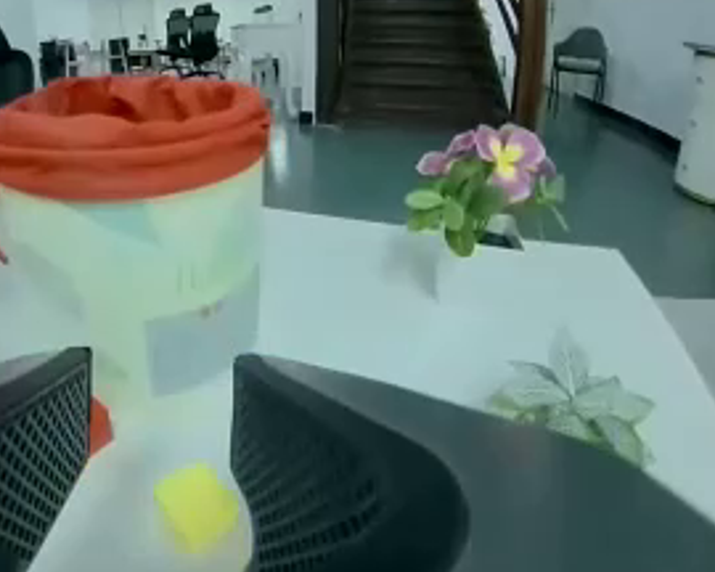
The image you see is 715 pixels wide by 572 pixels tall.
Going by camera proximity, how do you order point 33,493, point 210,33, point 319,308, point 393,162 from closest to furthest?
point 33,493
point 319,308
point 393,162
point 210,33

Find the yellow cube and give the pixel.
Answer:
(194, 504)

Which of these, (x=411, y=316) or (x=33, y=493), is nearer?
(x=33, y=493)

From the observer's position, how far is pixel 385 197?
1905 mm

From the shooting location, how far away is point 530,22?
7.336 ft

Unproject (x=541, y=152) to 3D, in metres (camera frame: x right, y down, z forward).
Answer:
(0.143, -0.090, 0.310)

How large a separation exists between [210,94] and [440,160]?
20.0 cm

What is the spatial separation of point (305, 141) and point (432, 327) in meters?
2.322

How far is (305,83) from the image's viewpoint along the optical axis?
2.519 m

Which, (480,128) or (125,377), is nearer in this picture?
(125,377)

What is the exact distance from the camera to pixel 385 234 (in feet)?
1.569

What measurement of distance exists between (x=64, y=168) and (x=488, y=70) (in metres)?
3.391

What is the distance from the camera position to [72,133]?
12.8 centimetres

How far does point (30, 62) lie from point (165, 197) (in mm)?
1403

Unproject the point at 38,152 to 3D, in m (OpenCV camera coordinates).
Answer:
(-0.130, -0.051, 0.125)

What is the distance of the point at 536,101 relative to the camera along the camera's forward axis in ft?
8.278

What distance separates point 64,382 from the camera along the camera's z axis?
3.06 inches

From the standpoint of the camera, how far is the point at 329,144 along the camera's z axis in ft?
8.054
